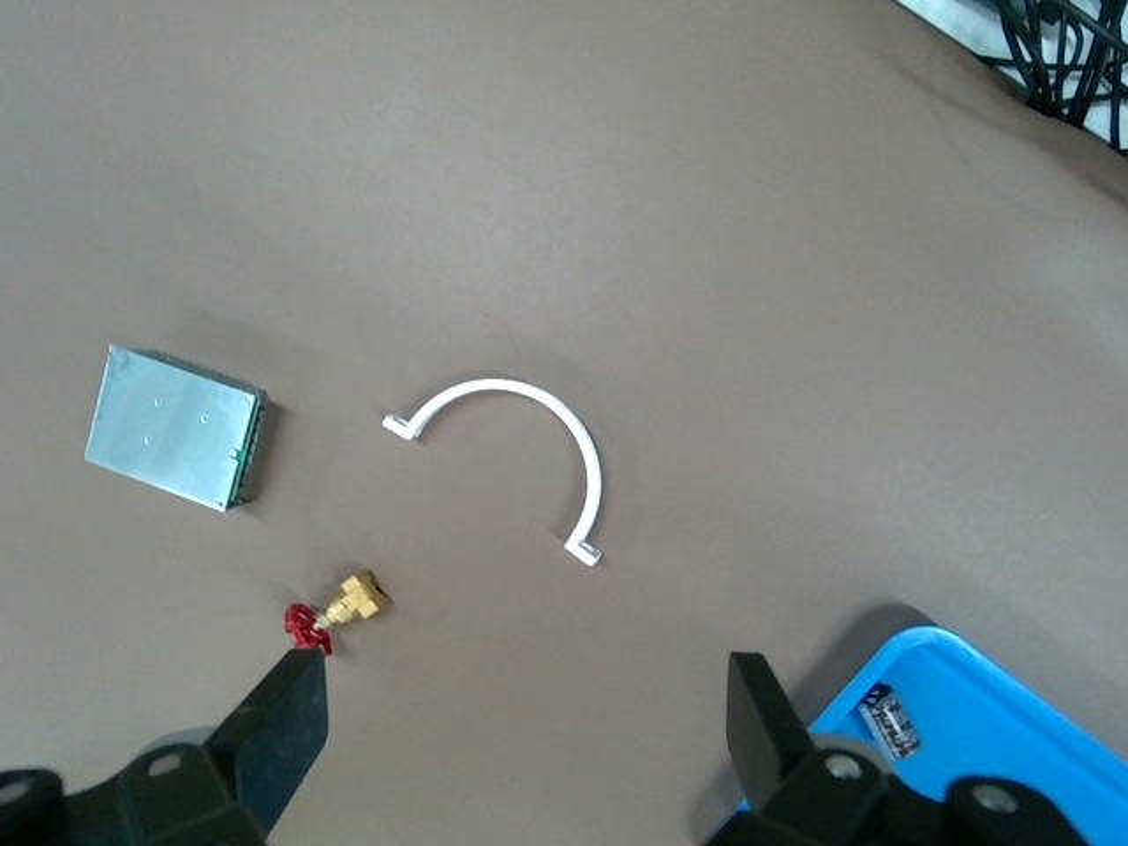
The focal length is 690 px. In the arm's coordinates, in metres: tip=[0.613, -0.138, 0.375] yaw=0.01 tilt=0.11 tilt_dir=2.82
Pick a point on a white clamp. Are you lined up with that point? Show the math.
White clamp: at (409, 430)
Going straight down, the gripper lands at: (606, 482)
Error right in the image ≈ -0.152 m
Error up in the image ≈ 0.046 m
Image right, in the arm's axes = (cos(yaw), sin(yaw)) = (cos(0.01), sin(0.01)) = (1.000, 0.010)
Image up, in the arm's axes = (-sin(yaw), cos(yaw)) = (-0.010, 1.000)
Move = error right × image right + error up × image up = -0.152 × (1.000, 0.010) + 0.046 × (-0.010, 1.000) = (-0.152, 0.044) m
New position = tip + move = (0.613, -0.138) + (-0.152, 0.044) = (0.461, -0.094) m
Distance to move = √((-0.152)² + 0.044²) = 0.158 m
Lined up (within 0.02 m)? 0.158 ≥ 0.02, so no
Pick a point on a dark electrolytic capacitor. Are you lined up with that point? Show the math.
Dark electrolytic capacitor: at (883, 712)
Going straight down, the gripper lands at: (606, 482)
Error right in the image ≈ 0.203 m
Error up in the image ≈ -0.169 m
Image right, in the arm's axes = (cos(yaw), sin(yaw)) = (cos(0.01), sin(0.01)) = (1.000, 0.010)
Image up, in the arm's axes = (-sin(yaw), cos(yaw)) = (-0.010, 1.000)
Move = error right × image right + error up × image up = 0.203 × (1.000, 0.010) + (-0.169) × (-0.010, 1.000) = (0.205, -0.167) m
New position = tip + move = (0.613, -0.138) + (0.205, -0.167) = (0.818, -0.305) m
Distance to move = √(0.205² + (-0.167)²) = 0.264 m
Lined up (within 0.02 m)? 0.264 ≥ 0.02, so no
